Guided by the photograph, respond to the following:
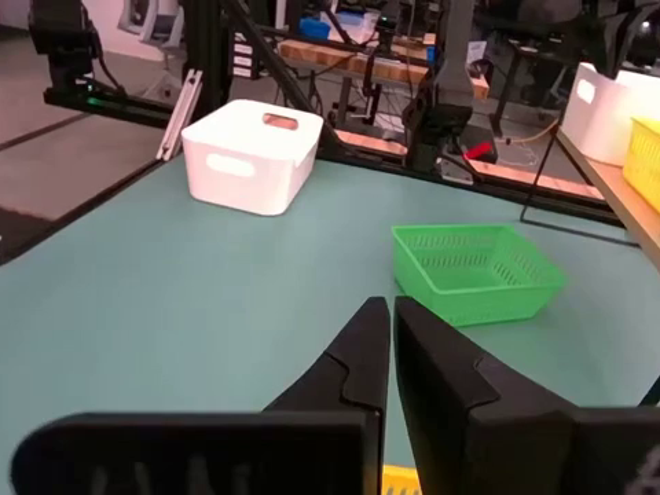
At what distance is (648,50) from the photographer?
3628mm

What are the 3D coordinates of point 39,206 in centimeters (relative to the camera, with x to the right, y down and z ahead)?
(-130.9, -18.3, 209.5)

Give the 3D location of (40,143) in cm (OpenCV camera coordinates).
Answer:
(-163.9, -59.0, 263.4)

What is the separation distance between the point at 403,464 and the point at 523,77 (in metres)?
4.04

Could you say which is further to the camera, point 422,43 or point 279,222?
point 422,43

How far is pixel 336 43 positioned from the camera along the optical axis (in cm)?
169.7

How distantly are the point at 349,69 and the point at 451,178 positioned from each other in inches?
42.10

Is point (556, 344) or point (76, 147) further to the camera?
point (76, 147)

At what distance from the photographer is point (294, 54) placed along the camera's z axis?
1.68 metres

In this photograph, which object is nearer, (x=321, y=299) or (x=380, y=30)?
(x=321, y=299)

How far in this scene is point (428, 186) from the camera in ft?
2.29

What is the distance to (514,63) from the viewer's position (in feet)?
11.89

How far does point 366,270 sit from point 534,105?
390.0cm

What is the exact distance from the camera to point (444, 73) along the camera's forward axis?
2.062 ft

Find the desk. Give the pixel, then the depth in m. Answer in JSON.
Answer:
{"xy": [197, 303], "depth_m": 0.409}

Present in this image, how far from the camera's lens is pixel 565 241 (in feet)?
2.01

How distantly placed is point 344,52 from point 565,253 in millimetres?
1306

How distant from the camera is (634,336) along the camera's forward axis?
1.487ft
